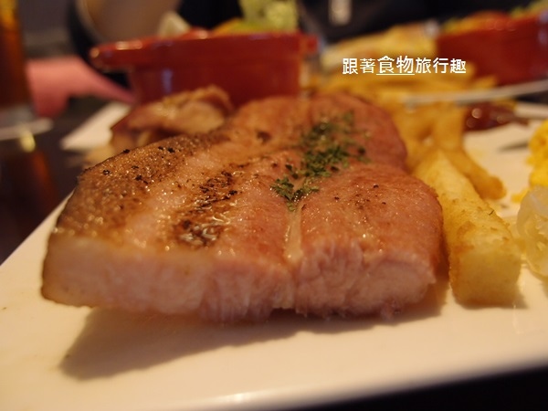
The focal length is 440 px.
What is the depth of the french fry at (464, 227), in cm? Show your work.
Opposite edges: (439, 150), (490, 304)
True span ≈ 5.7 cm
Span in the image = sqrt((490 - 439)^2 + (304 - 150)^2) = 162 px
Distance from the camera = focal length * true span / span in the image = 440 * 5.7 / 162 = 15.5 cm
